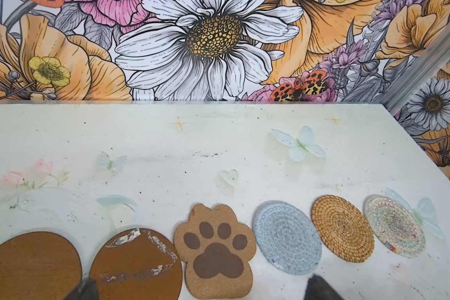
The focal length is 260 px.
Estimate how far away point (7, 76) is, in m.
0.435
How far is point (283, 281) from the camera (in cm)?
36.2
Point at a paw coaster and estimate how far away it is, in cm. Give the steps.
Pixel: (214, 242)
Edge pixels: (177, 251), (255, 251)
Size in pixels = 255 - 177 = 78 px
Real size ≈ 11.1 cm
Distance from the camera = focal length × real size / size in pixels = 260 × 11.1 / 78 = 37.0 cm
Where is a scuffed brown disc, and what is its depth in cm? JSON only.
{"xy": [25, 276], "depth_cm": 29.2}
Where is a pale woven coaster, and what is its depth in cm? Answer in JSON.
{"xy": [344, 231], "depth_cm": 43.4}
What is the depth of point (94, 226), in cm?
35.2
